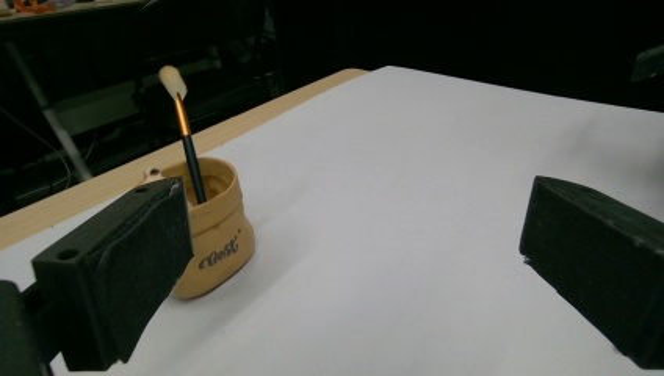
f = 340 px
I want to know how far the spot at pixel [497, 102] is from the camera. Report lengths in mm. 510
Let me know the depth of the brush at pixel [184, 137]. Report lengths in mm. 258
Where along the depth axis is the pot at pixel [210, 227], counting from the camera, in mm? 230
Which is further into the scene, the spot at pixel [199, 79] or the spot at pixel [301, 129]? spot at pixel [199, 79]
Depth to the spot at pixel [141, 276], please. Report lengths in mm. 70
